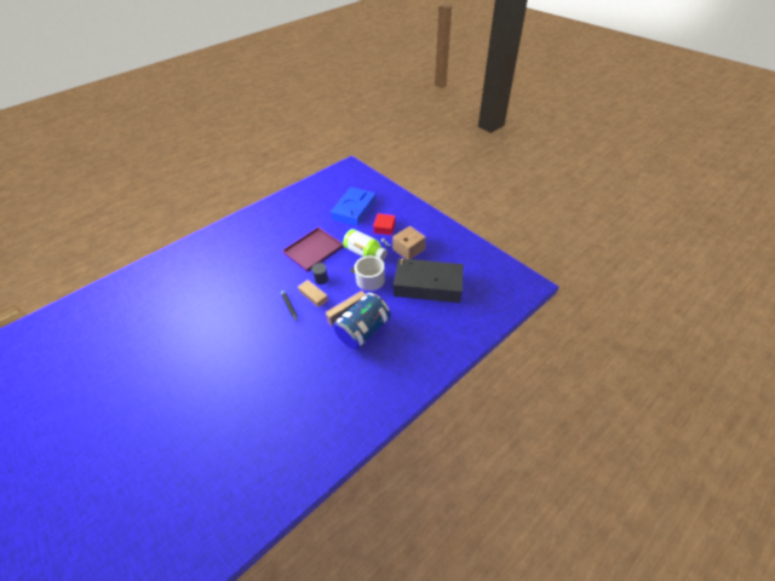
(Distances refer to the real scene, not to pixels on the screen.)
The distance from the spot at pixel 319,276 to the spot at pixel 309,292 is 0.047 m.
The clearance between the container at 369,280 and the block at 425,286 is 0.029 m.
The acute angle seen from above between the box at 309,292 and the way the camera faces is 44 degrees.
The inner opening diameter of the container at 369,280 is 0.063 m.
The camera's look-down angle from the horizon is 49 degrees.
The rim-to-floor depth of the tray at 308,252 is 0.012 m.
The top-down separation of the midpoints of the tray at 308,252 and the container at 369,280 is 0.191 m.
